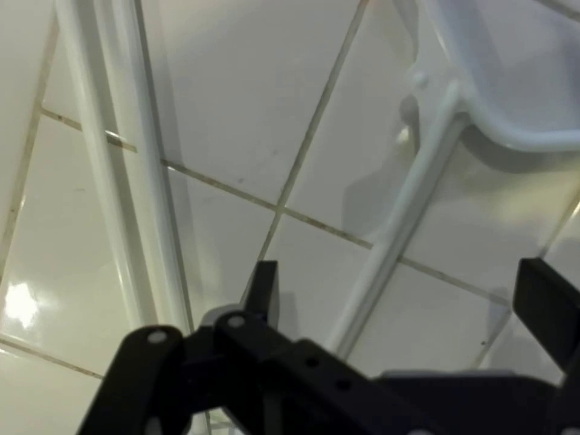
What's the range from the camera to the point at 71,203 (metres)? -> 0.198 metres.
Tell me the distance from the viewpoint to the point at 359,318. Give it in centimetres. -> 20.2 centimetres.
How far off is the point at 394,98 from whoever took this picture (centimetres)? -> 17.3 centimetres.
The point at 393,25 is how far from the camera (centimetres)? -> 16.5 centimetres.
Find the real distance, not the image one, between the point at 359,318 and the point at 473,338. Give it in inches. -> 2.1 inches.
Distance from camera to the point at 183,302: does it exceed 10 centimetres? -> Yes.
